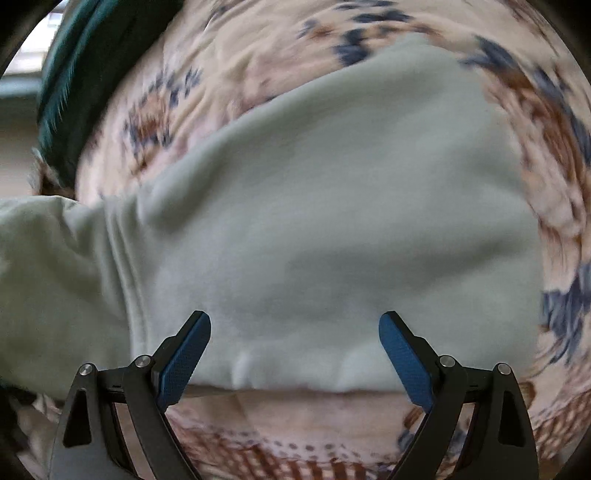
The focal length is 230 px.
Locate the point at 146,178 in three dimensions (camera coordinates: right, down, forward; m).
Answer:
(-0.206, -0.099, 0.257)

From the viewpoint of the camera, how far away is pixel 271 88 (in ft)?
0.536

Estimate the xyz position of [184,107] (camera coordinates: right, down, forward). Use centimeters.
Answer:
(-13.6, -17.7, 21.6)

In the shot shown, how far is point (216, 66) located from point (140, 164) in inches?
7.18

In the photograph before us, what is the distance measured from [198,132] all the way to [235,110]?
5.0 cm

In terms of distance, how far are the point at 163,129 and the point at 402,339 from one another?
33.9 centimetres

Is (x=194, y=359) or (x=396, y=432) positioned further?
(x=396, y=432)

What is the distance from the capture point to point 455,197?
108 mm

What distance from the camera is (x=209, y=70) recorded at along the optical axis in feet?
0.647

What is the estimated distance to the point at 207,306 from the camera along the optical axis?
169mm

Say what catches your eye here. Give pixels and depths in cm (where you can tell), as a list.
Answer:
- pale green fleece pants (325, 222)
- floral blanket (281, 55): 15.5 cm

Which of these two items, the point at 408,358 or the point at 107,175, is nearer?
the point at 408,358

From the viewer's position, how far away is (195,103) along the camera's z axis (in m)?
0.204

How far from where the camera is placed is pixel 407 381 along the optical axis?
0.231 feet

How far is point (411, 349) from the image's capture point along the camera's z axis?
0.073 metres

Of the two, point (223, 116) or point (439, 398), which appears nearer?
point (439, 398)

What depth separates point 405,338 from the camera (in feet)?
0.263

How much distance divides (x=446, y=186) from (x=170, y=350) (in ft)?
0.533
